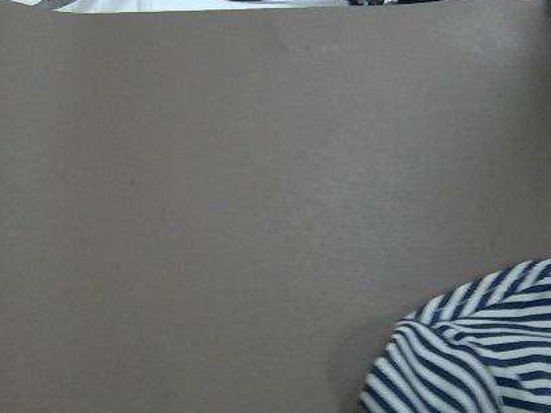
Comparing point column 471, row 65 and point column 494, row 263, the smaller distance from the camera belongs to point column 494, row 263.
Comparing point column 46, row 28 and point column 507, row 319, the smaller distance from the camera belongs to point column 507, row 319.
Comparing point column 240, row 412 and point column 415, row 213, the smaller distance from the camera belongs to point column 240, row 412.
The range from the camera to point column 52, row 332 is 22.0 cm.
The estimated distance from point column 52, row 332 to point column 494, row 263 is 18.1 cm.
